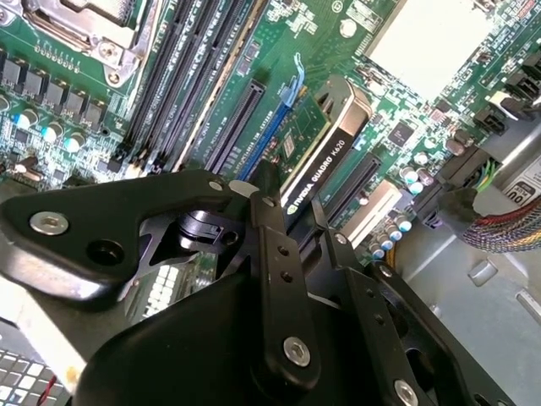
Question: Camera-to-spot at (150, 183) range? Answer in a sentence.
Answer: In camera coordinates, the spot at (150, 183) has a depth of 0.093m.

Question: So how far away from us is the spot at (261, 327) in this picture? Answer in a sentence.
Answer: Seen from the camera, the spot at (261, 327) lies at a depth of 0.065m.

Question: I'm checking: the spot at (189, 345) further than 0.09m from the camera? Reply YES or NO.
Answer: NO

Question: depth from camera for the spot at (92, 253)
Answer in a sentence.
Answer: The spot at (92, 253) is at a depth of 0.066m.

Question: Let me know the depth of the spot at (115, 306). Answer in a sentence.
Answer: The scene depth at the spot at (115, 306) is 0.067m.

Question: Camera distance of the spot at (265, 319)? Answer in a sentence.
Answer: From the lens, the spot at (265, 319) is about 0.067m away.

